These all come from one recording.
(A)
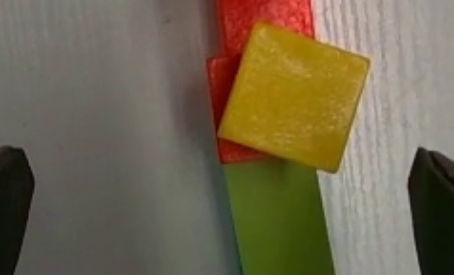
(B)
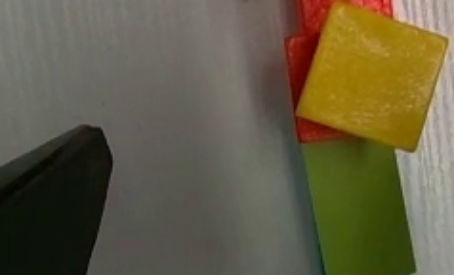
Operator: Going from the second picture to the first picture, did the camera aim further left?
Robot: no
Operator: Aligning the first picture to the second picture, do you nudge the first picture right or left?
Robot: right
